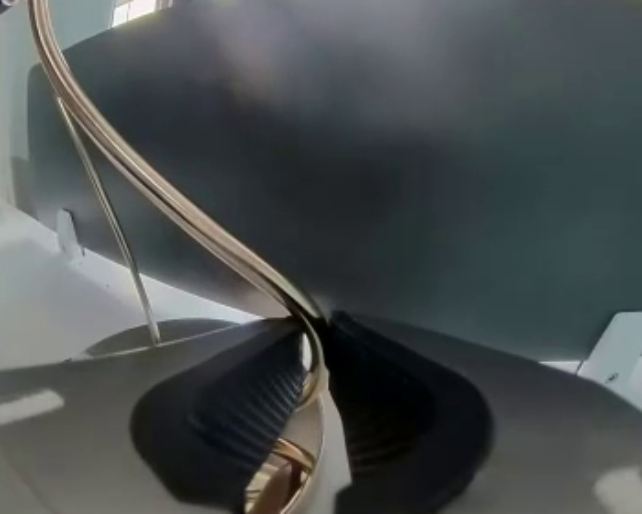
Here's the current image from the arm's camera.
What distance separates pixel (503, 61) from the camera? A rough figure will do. Maybe 4in.
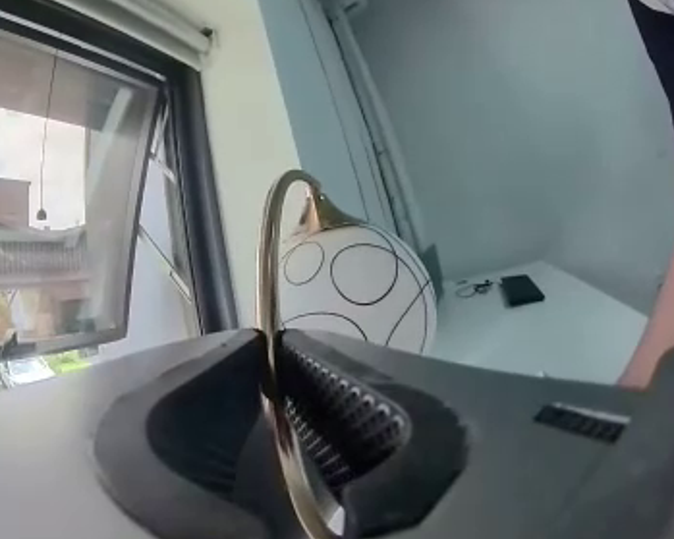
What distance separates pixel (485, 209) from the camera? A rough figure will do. Maybe 63in.
